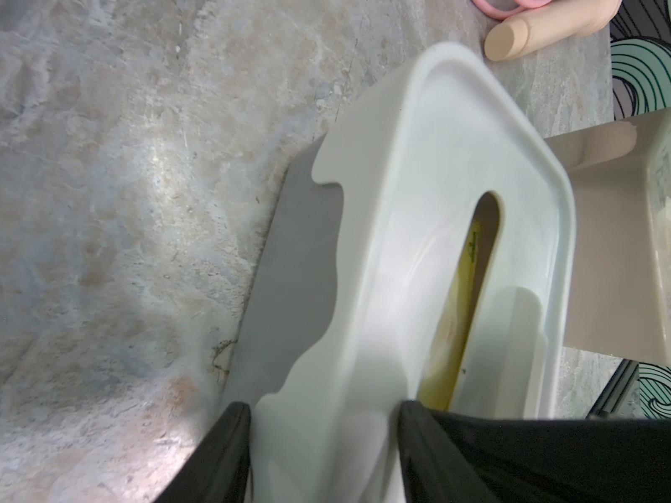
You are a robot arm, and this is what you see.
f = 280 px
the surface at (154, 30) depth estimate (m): 0.107
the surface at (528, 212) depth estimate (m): 0.140
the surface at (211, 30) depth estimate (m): 0.118
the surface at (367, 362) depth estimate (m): 0.081
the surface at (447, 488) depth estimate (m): 0.061
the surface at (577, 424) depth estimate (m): 0.071
